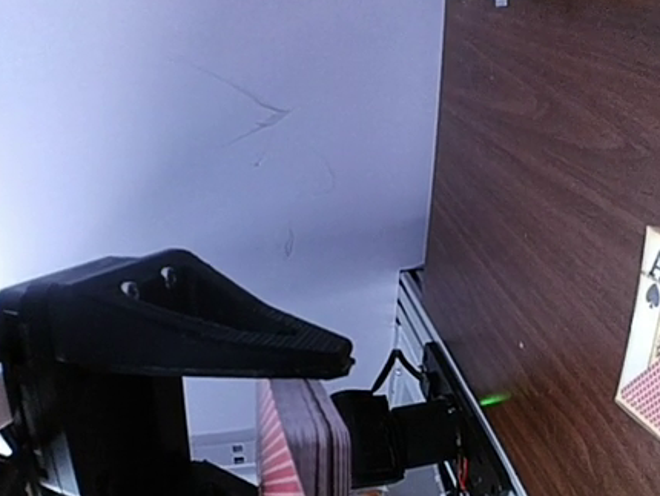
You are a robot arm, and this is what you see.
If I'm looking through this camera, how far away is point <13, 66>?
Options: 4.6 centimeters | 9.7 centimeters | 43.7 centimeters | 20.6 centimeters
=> 43.7 centimeters
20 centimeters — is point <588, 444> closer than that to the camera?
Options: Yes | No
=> No
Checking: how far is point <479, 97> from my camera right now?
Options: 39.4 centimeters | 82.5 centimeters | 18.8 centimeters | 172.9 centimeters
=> 39.4 centimeters
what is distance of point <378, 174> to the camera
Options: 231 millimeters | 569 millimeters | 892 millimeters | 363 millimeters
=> 569 millimeters
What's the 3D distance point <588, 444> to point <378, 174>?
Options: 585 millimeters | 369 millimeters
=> 369 millimeters
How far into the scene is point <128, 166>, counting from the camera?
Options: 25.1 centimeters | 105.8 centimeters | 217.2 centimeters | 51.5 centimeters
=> 51.5 centimeters
